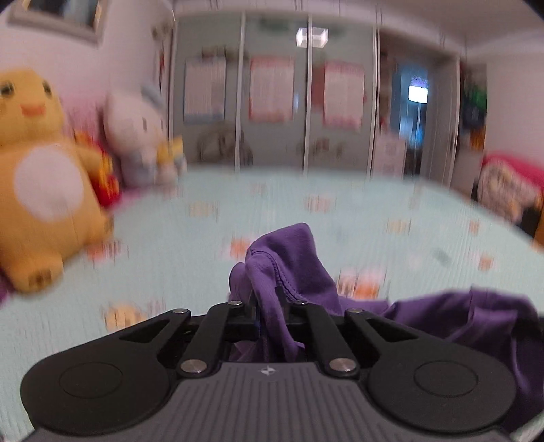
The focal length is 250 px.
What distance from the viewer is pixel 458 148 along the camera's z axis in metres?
2.229

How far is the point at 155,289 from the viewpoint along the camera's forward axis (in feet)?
1.591

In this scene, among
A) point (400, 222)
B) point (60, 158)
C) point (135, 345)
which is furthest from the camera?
point (400, 222)

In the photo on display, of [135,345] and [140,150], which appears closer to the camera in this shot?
[135,345]

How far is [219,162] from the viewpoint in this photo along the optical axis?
7.820ft

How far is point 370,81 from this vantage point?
202.0cm

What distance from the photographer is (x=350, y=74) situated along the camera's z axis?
6.575 feet

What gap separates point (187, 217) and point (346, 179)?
1043 millimetres

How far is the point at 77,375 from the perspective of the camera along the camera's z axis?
1.73 inches

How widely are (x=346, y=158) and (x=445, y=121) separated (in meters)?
1.416

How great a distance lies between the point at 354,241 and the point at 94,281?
721 millimetres

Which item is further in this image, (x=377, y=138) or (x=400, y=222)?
(x=377, y=138)

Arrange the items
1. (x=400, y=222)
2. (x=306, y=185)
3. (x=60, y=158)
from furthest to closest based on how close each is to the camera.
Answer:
(x=306, y=185), (x=400, y=222), (x=60, y=158)

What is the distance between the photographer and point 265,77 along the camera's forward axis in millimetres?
2049

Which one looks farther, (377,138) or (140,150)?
(377,138)

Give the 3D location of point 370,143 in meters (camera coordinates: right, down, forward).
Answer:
(1.023, -0.862, 2.281)

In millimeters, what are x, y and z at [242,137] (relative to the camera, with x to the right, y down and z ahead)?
(-247, -888, 2293)

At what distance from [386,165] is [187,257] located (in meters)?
2.373

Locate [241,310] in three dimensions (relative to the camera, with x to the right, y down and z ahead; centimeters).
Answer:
(-1.2, 3.4, 10.3)

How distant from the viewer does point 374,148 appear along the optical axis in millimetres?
2295

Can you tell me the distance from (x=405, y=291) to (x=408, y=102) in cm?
276.2

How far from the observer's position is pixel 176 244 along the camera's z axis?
671 mm

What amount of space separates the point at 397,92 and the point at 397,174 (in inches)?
38.49
